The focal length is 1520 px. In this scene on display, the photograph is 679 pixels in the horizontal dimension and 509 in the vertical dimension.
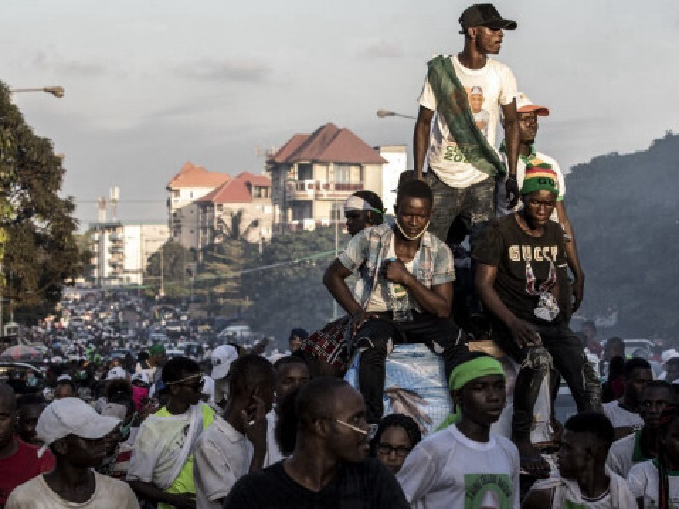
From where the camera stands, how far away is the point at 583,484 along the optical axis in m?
7.32

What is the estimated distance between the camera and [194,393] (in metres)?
8.95

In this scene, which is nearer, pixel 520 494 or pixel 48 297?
pixel 520 494

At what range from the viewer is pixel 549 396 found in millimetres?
8792

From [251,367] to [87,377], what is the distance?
1775cm

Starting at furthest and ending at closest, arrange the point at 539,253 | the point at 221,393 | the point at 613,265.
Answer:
the point at 613,265, the point at 221,393, the point at 539,253

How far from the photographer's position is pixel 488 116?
10119 millimetres

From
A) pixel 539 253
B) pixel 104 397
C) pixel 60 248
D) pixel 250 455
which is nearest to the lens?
pixel 250 455

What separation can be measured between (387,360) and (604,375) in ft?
36.8

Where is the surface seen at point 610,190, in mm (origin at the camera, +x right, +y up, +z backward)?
(12639, 2979, -70699)

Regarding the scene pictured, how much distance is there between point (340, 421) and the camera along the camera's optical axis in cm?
501

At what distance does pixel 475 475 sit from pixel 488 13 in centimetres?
423

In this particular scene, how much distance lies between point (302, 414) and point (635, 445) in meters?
3.98

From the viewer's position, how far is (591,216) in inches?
2667

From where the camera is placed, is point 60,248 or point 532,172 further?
point 60,248

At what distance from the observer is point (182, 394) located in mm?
8917

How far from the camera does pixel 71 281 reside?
5191 cm

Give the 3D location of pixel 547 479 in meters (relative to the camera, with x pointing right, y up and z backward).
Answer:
(1.01, -1.09, -7.36)

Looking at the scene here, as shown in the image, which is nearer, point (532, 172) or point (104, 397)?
point (532, 172)

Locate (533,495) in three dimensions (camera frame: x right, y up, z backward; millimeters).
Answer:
(937, -1163, -7314)

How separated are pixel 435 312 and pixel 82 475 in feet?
9.10

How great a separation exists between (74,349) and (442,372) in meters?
66.1

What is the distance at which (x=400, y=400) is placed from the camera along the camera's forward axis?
8.78m
